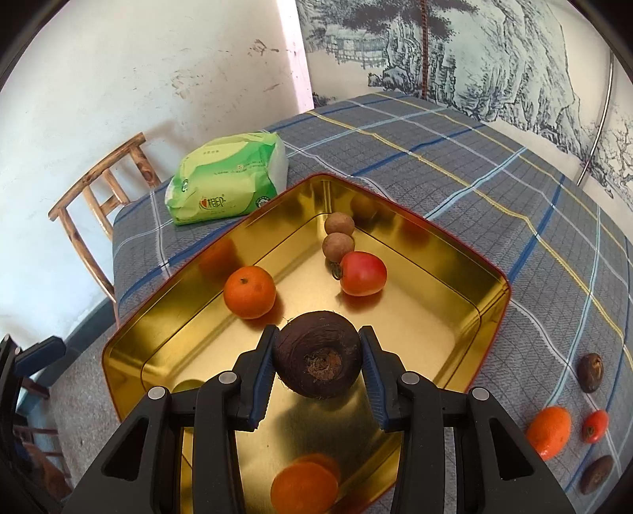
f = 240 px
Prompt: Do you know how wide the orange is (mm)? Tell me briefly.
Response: That'd be about 38 mm.

